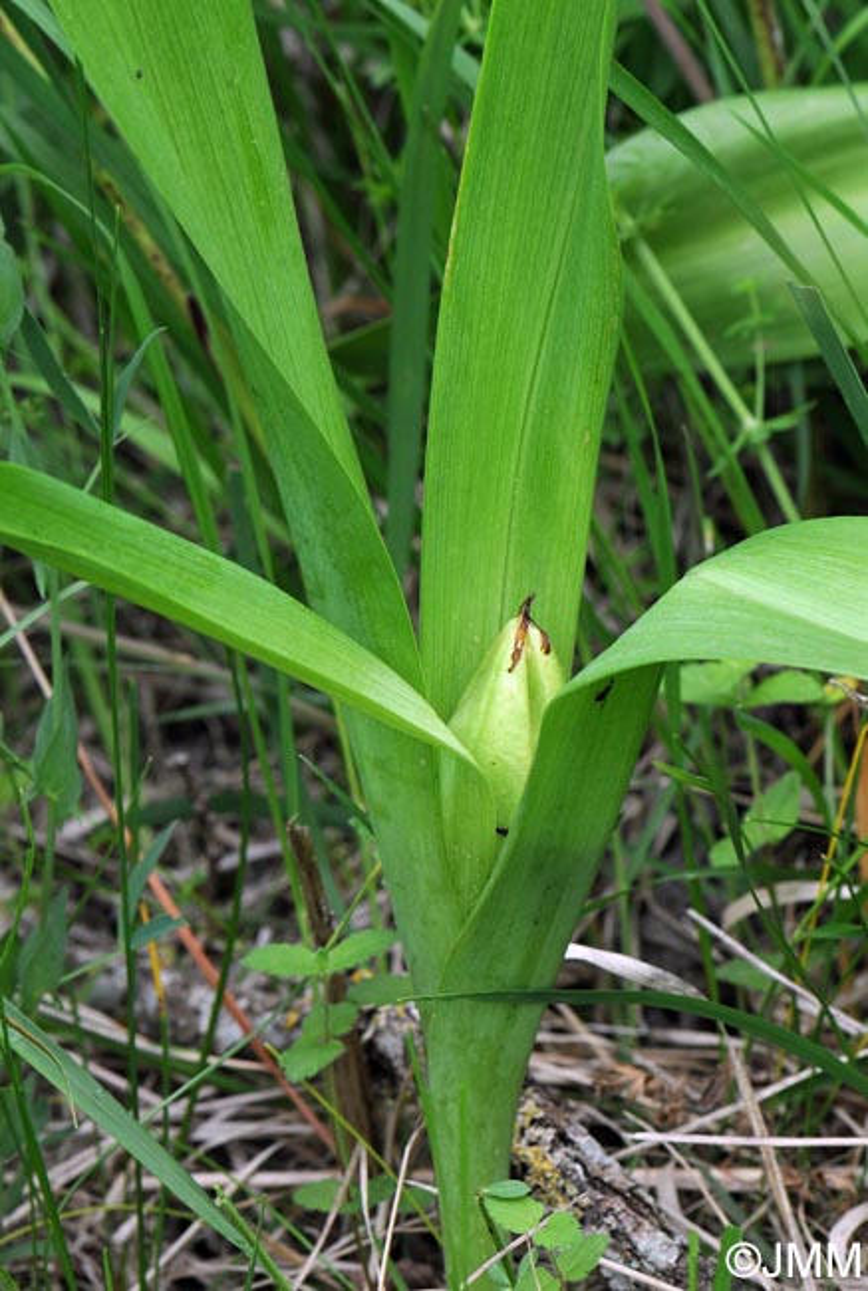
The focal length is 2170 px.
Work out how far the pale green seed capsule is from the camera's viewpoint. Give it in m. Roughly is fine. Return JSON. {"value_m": 0.35}
